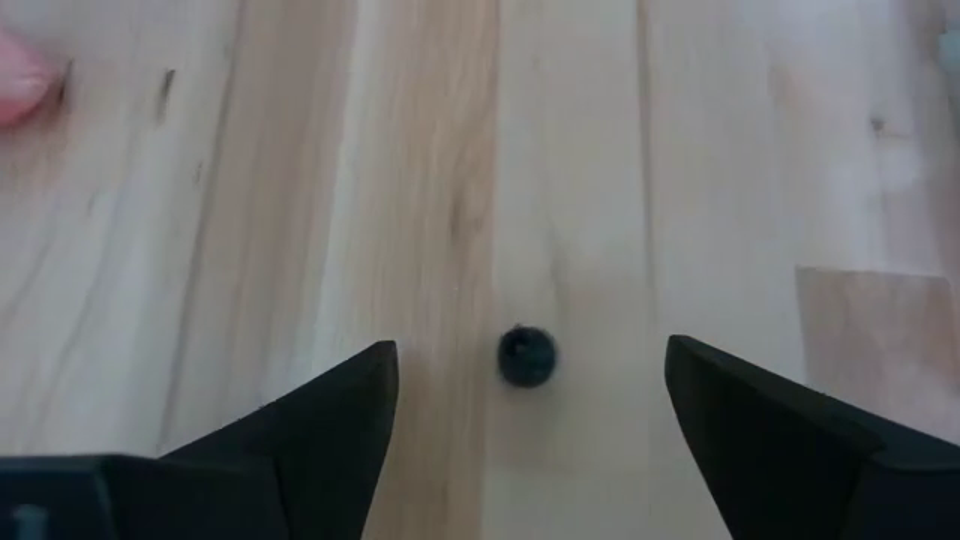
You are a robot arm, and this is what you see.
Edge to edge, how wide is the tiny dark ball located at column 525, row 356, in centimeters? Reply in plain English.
The real-world width of the tiny dark ball located at column 525, row 356 is close to 1.5 cm.
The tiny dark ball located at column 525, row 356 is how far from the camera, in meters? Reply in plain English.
The tiny dark ball located at column 525, row 356 is at a depth of 0.123 m.
